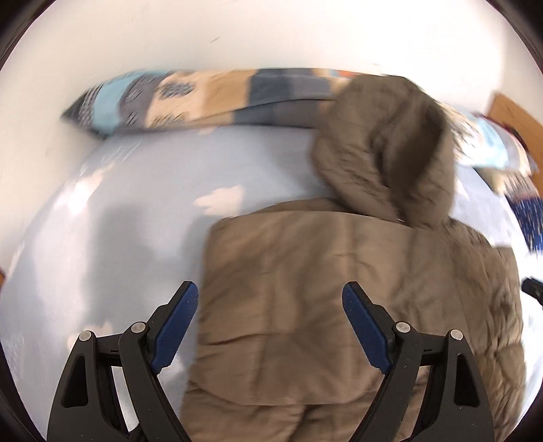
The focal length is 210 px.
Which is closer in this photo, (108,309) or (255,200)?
(108,309)

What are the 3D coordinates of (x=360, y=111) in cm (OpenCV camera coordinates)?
(14.9, -19.3, 28.3)

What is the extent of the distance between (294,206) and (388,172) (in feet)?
0.652

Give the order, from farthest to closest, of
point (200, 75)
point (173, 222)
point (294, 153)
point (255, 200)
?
point (200, 75)
point (294, 153)
point (255, 200)
point (173, 222)

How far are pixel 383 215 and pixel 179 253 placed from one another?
277 millimetres

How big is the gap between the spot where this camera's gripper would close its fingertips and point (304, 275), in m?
0.044

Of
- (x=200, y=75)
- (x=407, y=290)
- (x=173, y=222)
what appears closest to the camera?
(x=407, y=290)

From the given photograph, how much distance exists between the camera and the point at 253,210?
31.2 cm

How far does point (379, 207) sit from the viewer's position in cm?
25.3

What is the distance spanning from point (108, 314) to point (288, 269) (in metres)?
0.239

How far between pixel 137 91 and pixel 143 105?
0.055 m

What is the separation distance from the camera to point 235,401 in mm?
116

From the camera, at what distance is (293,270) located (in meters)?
0.169

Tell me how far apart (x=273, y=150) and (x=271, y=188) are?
132 millimetres

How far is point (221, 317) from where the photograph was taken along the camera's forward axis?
5.96 inches

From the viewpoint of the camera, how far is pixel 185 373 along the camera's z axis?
16.3 centimetres

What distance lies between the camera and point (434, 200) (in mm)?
250

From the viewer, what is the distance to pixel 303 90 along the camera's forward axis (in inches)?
17.44

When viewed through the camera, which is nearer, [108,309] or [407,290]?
[407,290]

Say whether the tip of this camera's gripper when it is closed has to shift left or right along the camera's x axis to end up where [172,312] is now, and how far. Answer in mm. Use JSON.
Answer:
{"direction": "left", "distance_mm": 43}

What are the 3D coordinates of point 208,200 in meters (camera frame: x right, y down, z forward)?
(-0.099, -0.044, 0.325)

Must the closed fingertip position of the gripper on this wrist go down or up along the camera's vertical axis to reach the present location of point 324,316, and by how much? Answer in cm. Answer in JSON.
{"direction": "down", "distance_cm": 3.2}

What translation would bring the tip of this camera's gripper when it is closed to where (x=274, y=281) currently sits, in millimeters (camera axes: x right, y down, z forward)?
(4, 8, 34)

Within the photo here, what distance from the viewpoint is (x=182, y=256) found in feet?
0.839

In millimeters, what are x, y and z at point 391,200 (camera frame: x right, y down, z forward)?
(196, -45, 294)

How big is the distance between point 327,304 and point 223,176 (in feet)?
0.979

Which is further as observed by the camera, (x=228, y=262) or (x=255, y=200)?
(x=255, y=200)
